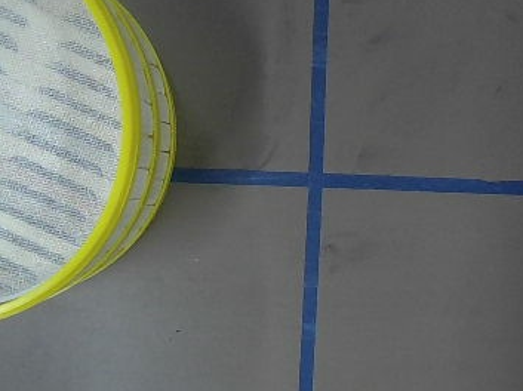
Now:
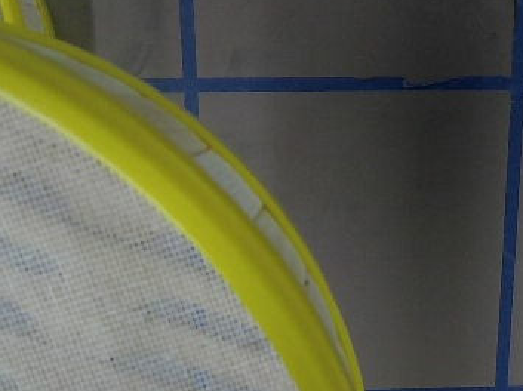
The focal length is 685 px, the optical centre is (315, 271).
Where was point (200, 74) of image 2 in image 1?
[327, 170]
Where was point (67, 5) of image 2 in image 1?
[196, 93]
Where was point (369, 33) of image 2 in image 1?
[502, 136]
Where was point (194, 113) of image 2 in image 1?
[317, 208]
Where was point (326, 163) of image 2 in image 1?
[448, 266]
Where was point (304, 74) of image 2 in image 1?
[432, 175]
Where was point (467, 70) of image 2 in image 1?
out of view
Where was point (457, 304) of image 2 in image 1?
out of view
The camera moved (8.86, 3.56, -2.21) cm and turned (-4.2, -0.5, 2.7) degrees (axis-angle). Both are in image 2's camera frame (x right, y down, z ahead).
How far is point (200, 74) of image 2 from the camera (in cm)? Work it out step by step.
Match in image 1: (327, 170)
Lens distortion: small
Corrected for the turn = (327, 170) rotated by (4.2, 0.5, -2.7) degrees = (327, 117)
Parallax in x = 327 - 200 = 127 px
Pixels from centre = 327 - 315 = 12 px
Depth = (focal length * move right - pixels from centre * move ahead) / parallax = (685 * 8.86 - 12 * (-2.21)) / 127 = (6069.1 - (-26.52)) / 127 = 6095.62 / 127 = 48.0 cm
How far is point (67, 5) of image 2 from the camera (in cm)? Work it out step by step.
Match in image 1: (196, 93)
Lens distortion: small
Corrected for the turn = (196, 93) rotated by (4.2, 0.5, -2.7) degrees = (190, 44)
Parallax in x = 190 - 67 = 123 px
Pixels from centre = 190 - 315 = -125 px
Depth = (focal length * move right - pixels from centre * move ahead) / parallax = (685 * 8.86 - (-125) * (-2.21)) / 123 = (6069.1 - 276.25) / 123 = 5792.85 / 123 = 47.1 cm
